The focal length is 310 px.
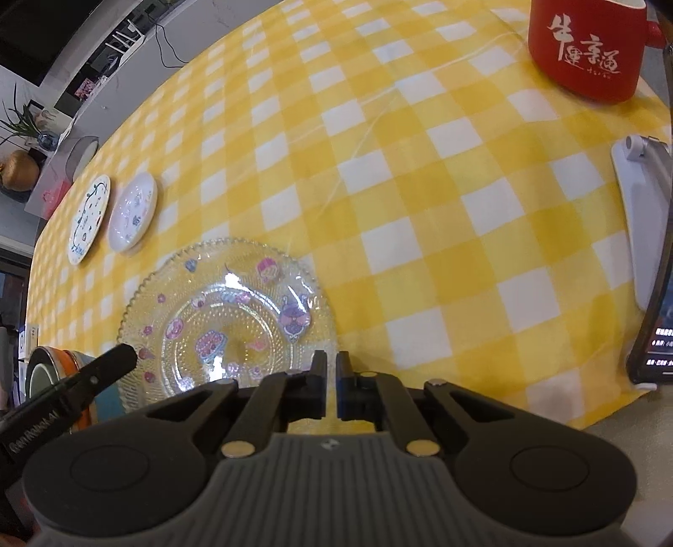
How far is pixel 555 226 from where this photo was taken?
0.479ft

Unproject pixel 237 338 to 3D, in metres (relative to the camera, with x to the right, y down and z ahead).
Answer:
(-0.058, 0.033, 0.185)

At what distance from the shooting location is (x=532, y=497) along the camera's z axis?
0.123 ft

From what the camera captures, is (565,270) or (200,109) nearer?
(565,270)

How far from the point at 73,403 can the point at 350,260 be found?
181 mm

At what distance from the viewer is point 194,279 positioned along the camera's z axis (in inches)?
7.87

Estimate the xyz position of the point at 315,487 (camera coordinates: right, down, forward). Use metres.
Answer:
(-0.003, 0.035, 0.046)

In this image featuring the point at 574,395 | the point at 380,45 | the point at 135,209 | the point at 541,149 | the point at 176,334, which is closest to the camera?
the point at 574,395

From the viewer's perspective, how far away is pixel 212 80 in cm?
32.7

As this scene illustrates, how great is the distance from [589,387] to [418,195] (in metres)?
0.15

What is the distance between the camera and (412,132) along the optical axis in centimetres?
19.5

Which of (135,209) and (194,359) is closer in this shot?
(194,359)

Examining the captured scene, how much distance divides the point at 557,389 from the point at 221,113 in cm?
37.8

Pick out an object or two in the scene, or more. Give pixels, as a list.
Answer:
- red mug (589, 54)
- white stand (634, 202)
- phone (654, 333)

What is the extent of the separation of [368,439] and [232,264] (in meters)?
0.16

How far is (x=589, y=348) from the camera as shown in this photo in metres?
0.12

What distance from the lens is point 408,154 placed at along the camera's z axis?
0.19m

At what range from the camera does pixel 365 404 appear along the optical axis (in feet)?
0.30
